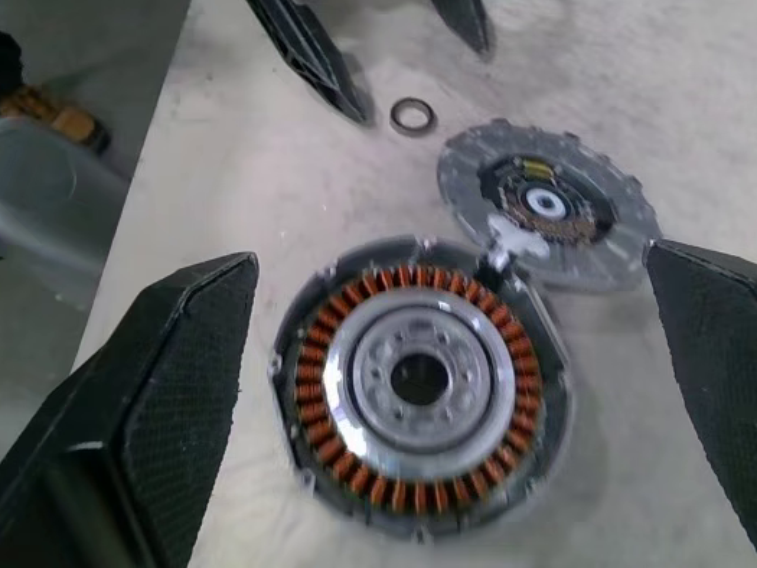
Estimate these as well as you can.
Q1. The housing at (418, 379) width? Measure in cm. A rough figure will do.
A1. 9 cm

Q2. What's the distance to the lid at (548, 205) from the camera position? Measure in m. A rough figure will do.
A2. 0.23 m

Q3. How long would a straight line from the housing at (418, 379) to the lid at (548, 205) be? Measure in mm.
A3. 93 mm

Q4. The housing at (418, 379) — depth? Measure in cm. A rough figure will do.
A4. 18 cm

